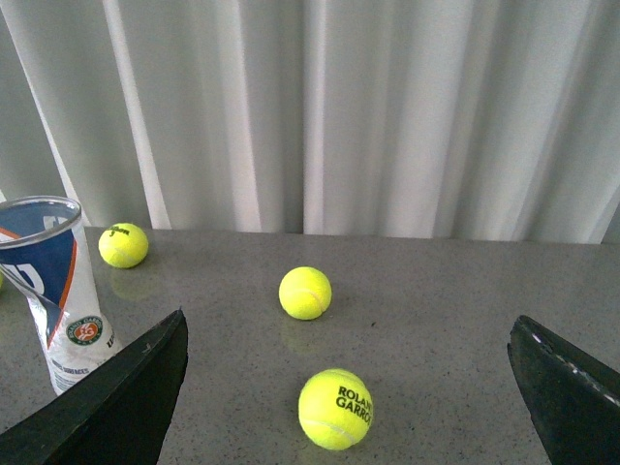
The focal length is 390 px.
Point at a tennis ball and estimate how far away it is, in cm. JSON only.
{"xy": [334, 397], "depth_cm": 33.6}
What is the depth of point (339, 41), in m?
0.535
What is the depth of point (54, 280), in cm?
28.8
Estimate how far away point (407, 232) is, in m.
0.712
